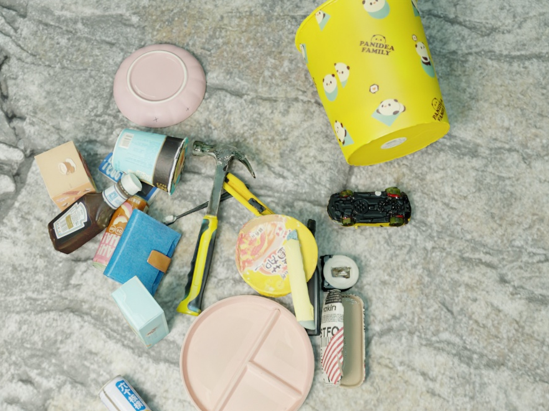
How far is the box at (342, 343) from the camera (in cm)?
97.0
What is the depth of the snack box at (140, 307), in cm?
94.7
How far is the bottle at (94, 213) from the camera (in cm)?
104.0
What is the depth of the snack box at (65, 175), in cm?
107.4
